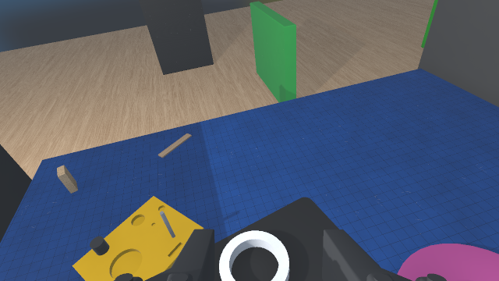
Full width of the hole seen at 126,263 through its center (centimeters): 5.1 centimeters
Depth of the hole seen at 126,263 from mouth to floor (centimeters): 0.8 centimeters
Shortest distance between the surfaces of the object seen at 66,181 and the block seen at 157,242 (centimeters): 18.8 centimeters
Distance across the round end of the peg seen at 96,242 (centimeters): 2.2 centimeters
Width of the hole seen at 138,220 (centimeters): 2.5 centimeters
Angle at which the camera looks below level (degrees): 39 deg
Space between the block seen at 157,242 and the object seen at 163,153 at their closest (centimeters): 13.9 centimeters
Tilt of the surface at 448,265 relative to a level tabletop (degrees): 17 deg
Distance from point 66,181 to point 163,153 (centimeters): 20.9 centimeters
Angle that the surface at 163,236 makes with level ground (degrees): 0 deg
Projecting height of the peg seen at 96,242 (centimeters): 2.3 centimeters
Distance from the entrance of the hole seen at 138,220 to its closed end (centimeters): 0.8 centimeters
